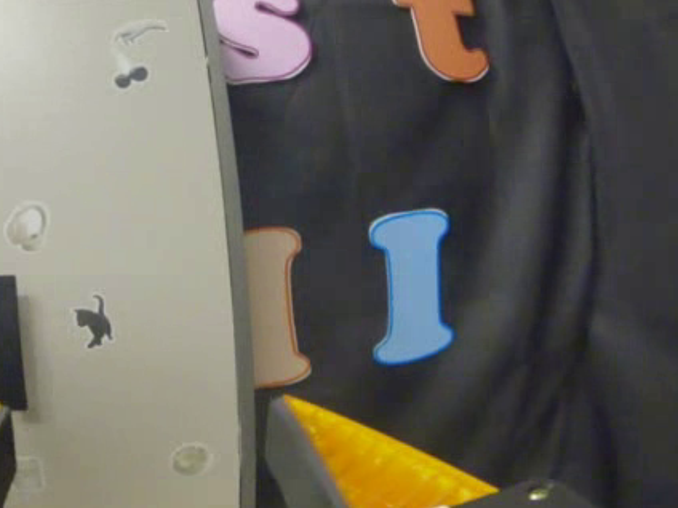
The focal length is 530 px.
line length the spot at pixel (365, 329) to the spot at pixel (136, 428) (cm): 55
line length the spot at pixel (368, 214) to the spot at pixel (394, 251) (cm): 9
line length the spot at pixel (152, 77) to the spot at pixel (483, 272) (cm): 77
